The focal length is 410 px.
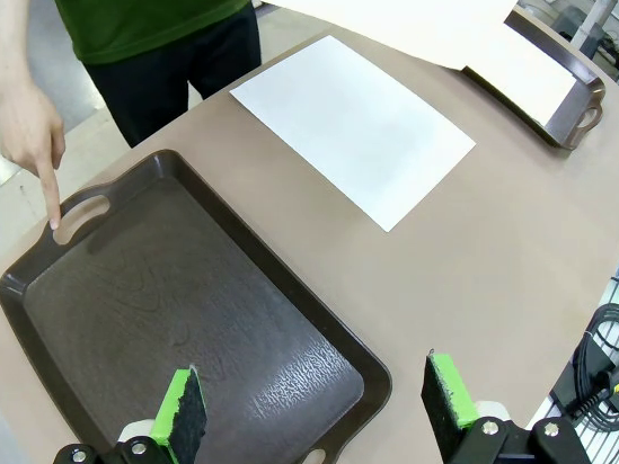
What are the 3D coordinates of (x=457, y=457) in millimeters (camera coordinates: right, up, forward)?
(35, -53, 81)

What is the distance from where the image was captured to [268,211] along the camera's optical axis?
48.1cm

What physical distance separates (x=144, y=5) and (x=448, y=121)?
1.605 feet

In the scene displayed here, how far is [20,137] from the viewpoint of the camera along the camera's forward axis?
13.24 inches

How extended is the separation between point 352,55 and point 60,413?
2.075 ft

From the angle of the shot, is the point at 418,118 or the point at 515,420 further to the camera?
the point at 418,118

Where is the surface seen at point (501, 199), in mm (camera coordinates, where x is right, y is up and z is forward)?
(265, 45, 521)

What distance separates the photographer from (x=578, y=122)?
23.71 inches

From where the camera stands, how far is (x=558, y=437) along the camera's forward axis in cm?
8.2

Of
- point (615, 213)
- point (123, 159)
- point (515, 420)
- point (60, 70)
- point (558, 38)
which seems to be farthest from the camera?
point (60, 70)

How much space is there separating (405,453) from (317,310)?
182 millimetres

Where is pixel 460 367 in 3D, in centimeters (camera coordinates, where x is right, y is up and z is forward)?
(17.1, -15.1, 42.1)

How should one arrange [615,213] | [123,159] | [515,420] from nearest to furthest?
1. [515,420]
2. [123,159]
3. [615,213]

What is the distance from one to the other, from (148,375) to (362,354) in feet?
0.732

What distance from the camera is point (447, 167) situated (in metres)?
0.533

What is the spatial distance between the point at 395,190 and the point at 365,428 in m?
0.287

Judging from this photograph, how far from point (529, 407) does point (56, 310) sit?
0.565m

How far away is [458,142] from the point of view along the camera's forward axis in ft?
1.816

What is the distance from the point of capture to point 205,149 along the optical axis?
1.676ft

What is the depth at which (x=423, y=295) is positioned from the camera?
45.3 centimetres

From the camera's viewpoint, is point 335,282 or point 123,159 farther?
point 123,159

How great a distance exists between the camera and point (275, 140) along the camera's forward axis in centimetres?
52.5
